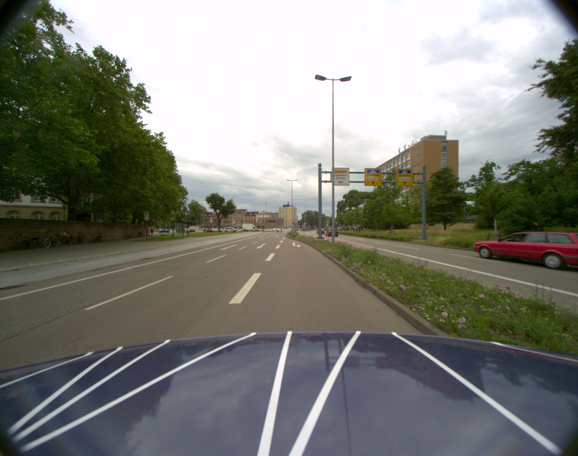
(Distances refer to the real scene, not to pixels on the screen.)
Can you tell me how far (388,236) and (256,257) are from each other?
22.3 metres

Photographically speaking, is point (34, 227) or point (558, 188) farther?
point (558, 188)

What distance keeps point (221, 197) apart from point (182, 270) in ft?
157

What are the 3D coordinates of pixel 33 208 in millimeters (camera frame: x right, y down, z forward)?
(-48546, -4131, 38363)

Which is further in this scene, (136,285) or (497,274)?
(497,274)

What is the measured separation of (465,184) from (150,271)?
4323 cm

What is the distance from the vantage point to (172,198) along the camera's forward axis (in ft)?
91.1

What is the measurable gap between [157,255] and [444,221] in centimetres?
3929

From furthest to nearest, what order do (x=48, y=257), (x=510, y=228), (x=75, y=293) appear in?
(x=510, y=228)
(x=48, y=257)
(x=75, y=293)

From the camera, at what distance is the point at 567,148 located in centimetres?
1460

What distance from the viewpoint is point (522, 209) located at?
1872 cm

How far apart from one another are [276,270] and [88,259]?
12100mm

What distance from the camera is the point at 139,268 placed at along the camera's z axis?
9.69 meters

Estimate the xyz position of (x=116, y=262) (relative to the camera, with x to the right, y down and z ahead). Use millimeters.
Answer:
(-9942, 1856, 11651)

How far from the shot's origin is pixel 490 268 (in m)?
8.20

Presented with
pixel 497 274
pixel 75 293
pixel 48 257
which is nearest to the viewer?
pixel 75 293

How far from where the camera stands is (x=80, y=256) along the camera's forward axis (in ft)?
40.1

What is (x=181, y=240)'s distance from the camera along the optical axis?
2648cm

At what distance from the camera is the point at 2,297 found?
5.82 metres

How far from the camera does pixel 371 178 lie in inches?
785

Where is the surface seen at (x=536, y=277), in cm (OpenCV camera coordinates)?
(817, 158, 674)

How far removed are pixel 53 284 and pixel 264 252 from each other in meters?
9.77

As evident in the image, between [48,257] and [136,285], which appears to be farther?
[48,257]
